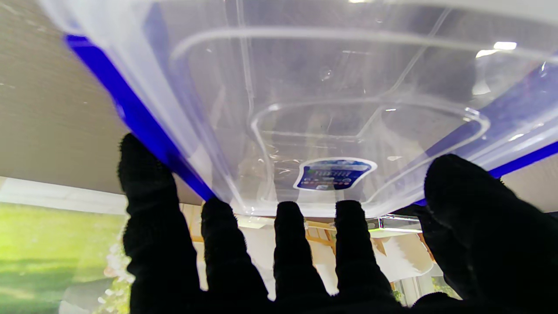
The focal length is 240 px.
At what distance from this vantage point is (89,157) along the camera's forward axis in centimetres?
25.9

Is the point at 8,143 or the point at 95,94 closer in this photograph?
the point at 95,94

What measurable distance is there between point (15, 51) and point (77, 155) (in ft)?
0.50

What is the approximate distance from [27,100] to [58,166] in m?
0.15

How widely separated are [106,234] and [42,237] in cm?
8.3

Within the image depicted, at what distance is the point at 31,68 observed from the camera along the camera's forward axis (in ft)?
0.47

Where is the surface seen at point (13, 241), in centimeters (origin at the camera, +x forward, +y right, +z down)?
(34.1, -39.8, 12.8)

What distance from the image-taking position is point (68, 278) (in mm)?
358

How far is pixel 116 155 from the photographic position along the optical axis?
25.9 centimetres

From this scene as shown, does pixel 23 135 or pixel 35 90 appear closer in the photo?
pixel 35 90

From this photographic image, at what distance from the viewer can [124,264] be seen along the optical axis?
16.00 inches

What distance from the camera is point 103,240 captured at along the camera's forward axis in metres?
0.41

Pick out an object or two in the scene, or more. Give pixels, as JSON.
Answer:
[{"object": "small oval blue label", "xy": [333, 174]}]

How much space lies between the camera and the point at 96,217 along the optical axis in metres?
0.41

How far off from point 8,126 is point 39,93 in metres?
0.08

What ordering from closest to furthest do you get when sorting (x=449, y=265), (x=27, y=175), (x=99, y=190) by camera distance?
(x=449, y=265)
(x=27, y=175)
(x=99, y=190)

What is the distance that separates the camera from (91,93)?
16.6 centimetres

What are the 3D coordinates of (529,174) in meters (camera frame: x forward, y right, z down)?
(0.329, 0.346, 0.028)
